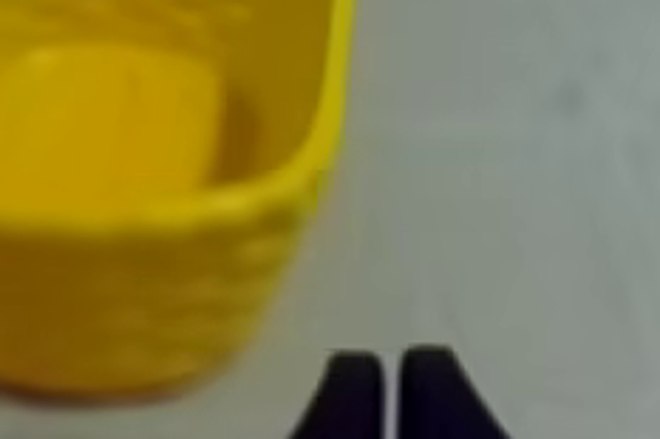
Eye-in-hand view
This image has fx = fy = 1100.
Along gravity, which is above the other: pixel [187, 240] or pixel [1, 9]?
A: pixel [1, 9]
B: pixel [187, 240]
B
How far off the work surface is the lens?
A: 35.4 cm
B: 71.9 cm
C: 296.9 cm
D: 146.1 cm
A
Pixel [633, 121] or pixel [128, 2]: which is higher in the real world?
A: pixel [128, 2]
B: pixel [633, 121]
A
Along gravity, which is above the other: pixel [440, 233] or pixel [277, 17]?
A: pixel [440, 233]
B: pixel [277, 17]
B
